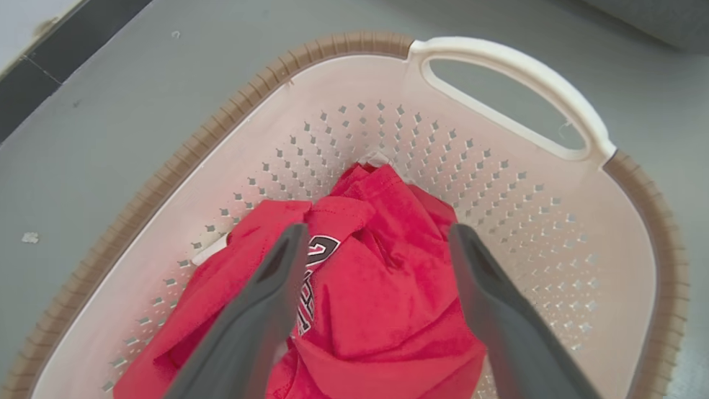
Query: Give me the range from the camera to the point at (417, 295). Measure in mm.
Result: 209mm
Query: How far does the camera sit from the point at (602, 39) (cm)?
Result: 37.7cm
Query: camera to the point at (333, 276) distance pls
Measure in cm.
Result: 20.9cm
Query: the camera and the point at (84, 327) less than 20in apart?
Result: yes
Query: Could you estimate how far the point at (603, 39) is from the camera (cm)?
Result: 37.6cm
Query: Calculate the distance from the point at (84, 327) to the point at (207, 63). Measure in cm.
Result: 31.9cm
